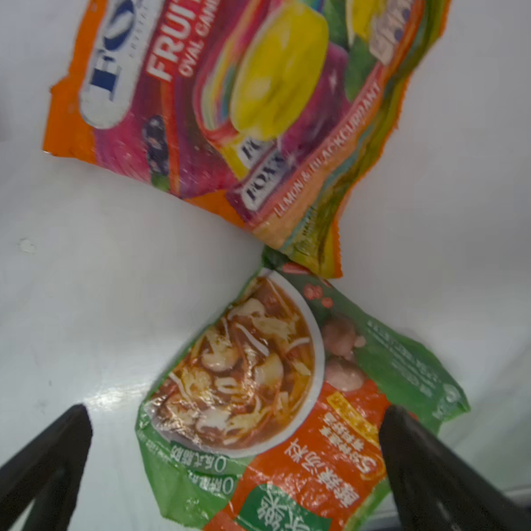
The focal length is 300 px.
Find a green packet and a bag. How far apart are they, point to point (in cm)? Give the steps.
Green packet: at (259, 418), depth ≈ 15.1 cm
Bag: at (233, 102), depth ≈ 12.1 cm
Gap across the image ≈ 13.7 cm
Depth gap = 15.1 - 12.1 = 3.0 cm
Total distance = sqrt(gap across the image^2 + depth gap^2) = sqrt(13.7^2 + 3.0^2) = 14.0 cm
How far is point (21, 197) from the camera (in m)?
0.163
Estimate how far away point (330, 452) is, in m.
0.152
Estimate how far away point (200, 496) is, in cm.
15.4
